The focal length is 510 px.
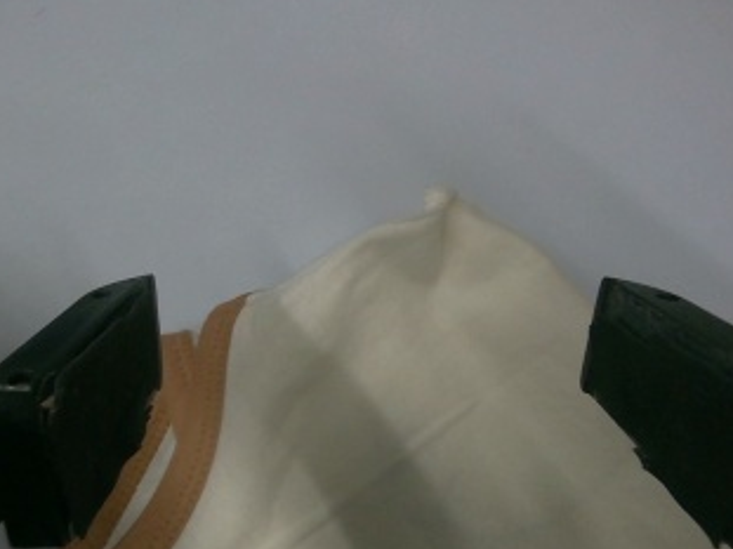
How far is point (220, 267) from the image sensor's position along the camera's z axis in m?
0.17

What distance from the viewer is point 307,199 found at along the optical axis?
0.18 metres

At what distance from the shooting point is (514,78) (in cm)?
19.5

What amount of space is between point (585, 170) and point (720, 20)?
88mm

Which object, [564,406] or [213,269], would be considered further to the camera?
[213,269]

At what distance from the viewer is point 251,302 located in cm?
15.8

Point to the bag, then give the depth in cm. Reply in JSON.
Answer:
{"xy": [437, 201], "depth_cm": 17.1}

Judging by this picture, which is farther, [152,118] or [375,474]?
[152,118]

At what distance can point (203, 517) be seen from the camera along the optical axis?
12.9 centimetres

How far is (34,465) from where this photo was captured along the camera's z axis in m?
0.06

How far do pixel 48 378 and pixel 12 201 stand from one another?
0.17 meters

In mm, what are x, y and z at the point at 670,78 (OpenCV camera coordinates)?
(105, -68, 188)

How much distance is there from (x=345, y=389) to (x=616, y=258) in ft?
0.29

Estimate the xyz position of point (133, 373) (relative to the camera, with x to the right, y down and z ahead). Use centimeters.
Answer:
(-3.7, 1.6, 7.9)

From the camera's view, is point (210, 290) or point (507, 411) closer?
point (507, 411)

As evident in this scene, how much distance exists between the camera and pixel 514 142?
0.592ft

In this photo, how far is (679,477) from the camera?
75 millimetres

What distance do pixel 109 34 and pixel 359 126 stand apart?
0.460 feet
